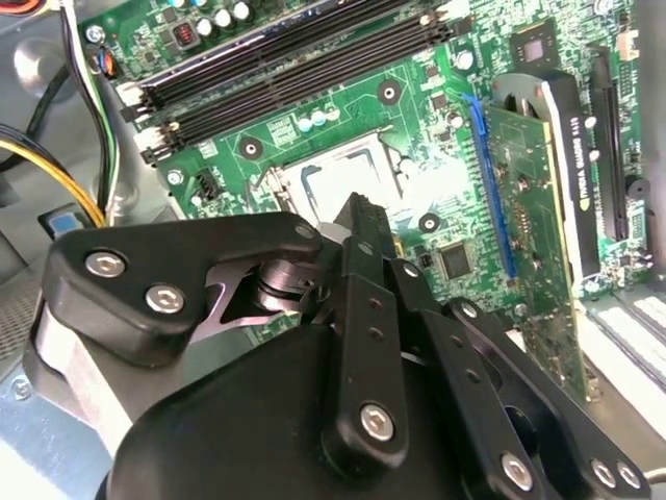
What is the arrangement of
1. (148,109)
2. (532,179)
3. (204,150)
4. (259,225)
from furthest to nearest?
1. (204,150)
2. (148,109)
3. (532,179)
4. (259,225)

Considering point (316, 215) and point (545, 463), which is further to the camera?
point (316, 215)

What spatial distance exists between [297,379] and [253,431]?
0.55 inches

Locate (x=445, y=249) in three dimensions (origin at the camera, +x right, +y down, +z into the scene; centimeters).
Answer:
(6.6, 0.1, 23.9)

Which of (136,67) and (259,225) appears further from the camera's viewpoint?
(136,67)

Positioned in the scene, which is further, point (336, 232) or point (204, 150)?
point (204, 150)

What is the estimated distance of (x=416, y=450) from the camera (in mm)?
70

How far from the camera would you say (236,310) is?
0.11 m

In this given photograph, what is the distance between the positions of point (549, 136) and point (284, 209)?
0.13 m

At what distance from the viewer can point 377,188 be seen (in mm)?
219

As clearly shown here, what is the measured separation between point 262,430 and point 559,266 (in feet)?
0.50

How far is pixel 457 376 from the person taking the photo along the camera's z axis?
0.08 metres

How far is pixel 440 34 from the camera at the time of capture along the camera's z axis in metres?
0.18

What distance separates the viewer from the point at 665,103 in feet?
0.67

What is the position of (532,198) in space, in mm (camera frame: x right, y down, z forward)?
(84, -21, 171)

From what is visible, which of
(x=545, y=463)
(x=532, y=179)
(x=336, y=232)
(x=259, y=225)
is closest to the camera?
(x=545, y=463)

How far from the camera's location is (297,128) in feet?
0.69

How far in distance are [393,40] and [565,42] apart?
0.276ft

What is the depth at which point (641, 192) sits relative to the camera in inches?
8.94

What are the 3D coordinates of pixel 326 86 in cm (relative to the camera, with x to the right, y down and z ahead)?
(-0.3, -7.7, 19.6)

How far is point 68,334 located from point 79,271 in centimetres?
1.2

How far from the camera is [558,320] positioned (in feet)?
0.63
